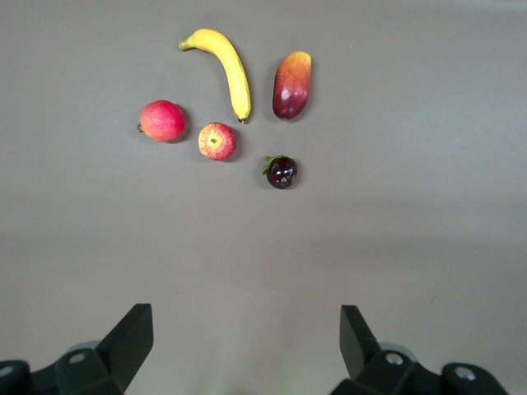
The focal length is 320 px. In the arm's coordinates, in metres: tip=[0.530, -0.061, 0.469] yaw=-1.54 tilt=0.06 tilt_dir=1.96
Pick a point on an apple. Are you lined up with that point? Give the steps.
Apple: pixel (218, 140)
Spot straight below the gripper: (275, 205)
Error right in the picture ≈ -0.097 m
Error up in the picture ≈ 0.127 m
Picture right, in the arm's axes = (cos(yaw), sin(yaw)) = (cos(-1.54), sin(-1.54)) = (0.031, -1.000)
Picture up, in the arm's axes = (-sin(yaw), cos(yaw)) = (1.000, 0.031)
Move = error right · picture right + error up · picture up = -0.097 · (0.031, -1.000) + 0.127 · (1.000, 0.031) = (0.124, 0.101) m
Goal = tip + move = (0.530, -0.061) + (0.124, 0.101) = (0.654, 0.040) m
Distance to move = √(0.124² + 0.101²) = 0.160 m
Lined up (within 0.02 m)? 0.160 ≥ 0.02, so no
